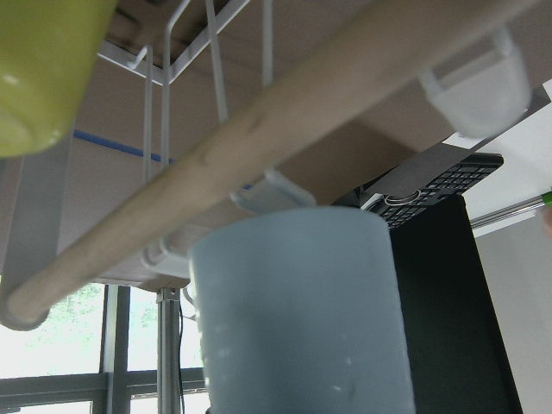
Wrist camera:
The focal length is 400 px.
What distance separates point (221, 189) from the camera in centimetres? Roughly is fine.
Answer:
8 centimeters
Camera-to-point (197, 286) range in centimetres? Roughly is fine.
Answer:
11 centimeters
Along the viewing direction, how far away is point (216, 368) in centimetres? Roughly is fine.
Answer:
11 centimeters
